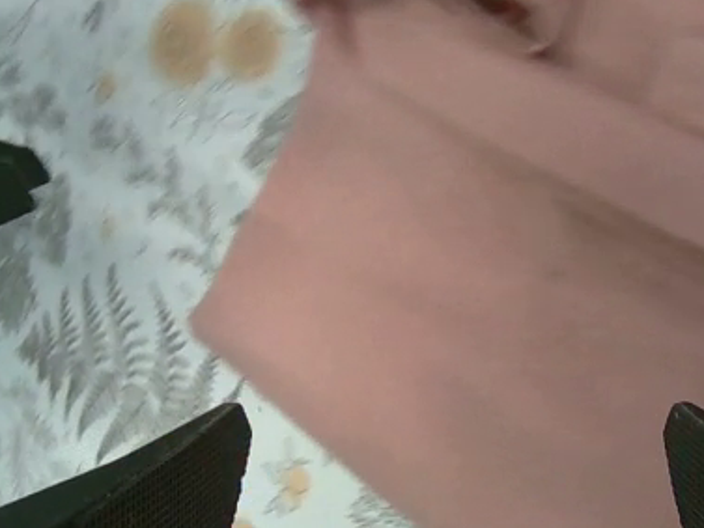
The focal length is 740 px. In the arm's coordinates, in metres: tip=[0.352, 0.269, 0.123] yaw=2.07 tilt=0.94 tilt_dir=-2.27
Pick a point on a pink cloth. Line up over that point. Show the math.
Pink cloth: pixel (650, 138)
Spot straight below the gripper: (592, 377)
Offset right in the image ≈ 0.021 m
Offset up in the image ≈ 0.072 m
Image right, in the arm's axes = (cos(yaw), sin(yaw)) = (cos(2.07), sin(2.07)) = (-0.479, 0.878)
Image up, in the arm's axes = (-sin(yaw), cos(yaw)) = (-0.878, -0.479)
Move = offset right · image right + offset up · image up = 0.021 · (-0.479, 0.878) + 0.072 · (-0.878, -0.479) = (-0.073, -0.016) m
Goal = tip + move = (0.352, 0.269) + (-0.073, -0.016) = (0.279, 0.253) m
Length of the move = √((-0.073)² + (-0.016)²) = 0.075 m
Already lined up (within 0.02 m)? 0.075 ≥ 0.02, so no
